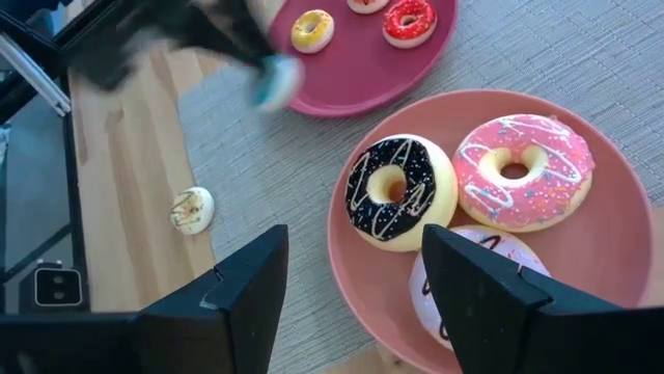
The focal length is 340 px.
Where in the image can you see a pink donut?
(521, 171)

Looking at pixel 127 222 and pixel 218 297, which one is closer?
pixel 218 297

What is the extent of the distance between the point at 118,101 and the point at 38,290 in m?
0.276

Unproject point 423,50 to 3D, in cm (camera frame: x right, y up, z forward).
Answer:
(8.4, 12.4, 30.4)

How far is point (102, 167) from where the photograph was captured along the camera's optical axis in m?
0.449

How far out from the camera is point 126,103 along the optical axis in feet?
1.572

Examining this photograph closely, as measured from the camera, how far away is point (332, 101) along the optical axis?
0.331 meters

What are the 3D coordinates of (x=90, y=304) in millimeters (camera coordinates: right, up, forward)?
(-267, -131, 372)

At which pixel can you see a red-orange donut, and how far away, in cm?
(407, 18), 31.1 cm

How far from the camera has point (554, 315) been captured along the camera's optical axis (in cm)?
5.5

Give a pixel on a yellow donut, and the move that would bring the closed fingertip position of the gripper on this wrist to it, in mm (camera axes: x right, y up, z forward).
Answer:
(312, 30), offset (-30, 182, 243)

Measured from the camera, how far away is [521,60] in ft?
0.901

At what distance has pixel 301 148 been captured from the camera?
1.085 feet

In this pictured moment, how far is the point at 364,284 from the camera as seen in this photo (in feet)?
0.804

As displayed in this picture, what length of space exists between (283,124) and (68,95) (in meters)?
0.441

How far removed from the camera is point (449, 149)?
259 mm

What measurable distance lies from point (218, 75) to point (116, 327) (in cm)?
43.2

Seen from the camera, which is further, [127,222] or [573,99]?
[127,222]

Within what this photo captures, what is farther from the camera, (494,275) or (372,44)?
(372,44)

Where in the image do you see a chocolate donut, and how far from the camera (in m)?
[399,189], 0.236 m

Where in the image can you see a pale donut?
[424, 302]

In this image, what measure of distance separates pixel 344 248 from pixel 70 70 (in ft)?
2.022
